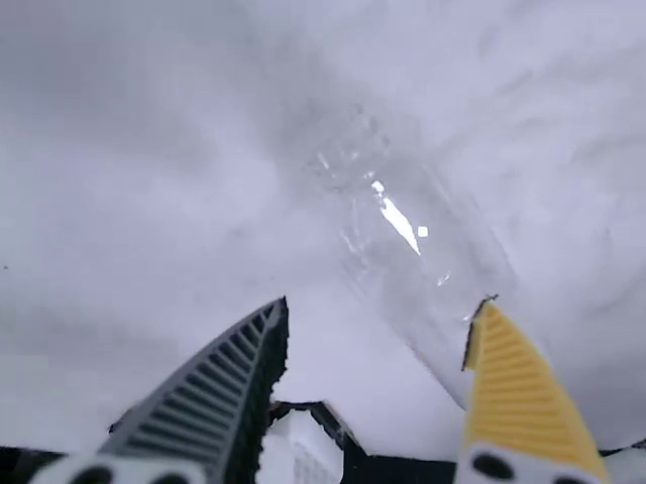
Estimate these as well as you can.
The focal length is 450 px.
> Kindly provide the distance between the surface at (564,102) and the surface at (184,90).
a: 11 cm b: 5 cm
a
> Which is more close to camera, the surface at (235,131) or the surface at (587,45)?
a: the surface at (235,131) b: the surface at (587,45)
b
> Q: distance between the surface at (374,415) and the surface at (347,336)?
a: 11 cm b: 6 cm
b
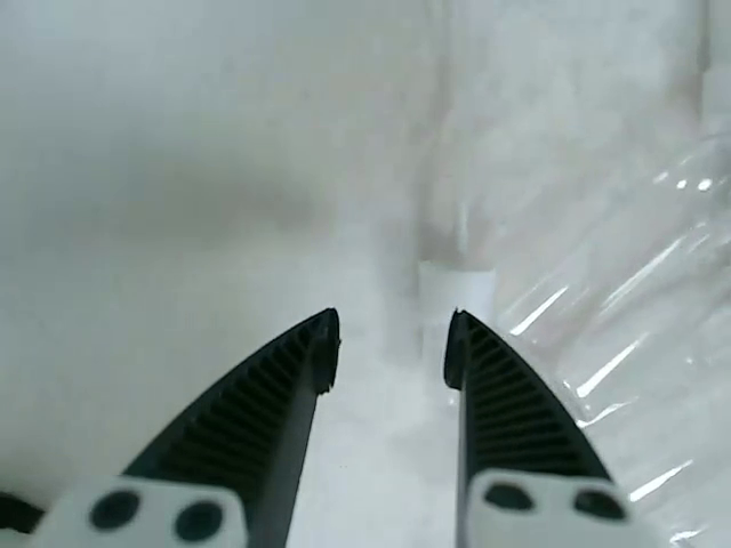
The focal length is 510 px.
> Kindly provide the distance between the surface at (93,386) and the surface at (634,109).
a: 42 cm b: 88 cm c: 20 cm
c
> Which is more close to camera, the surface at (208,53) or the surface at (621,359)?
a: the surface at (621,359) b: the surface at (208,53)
b
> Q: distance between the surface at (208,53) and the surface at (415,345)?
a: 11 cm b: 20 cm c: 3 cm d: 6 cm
a
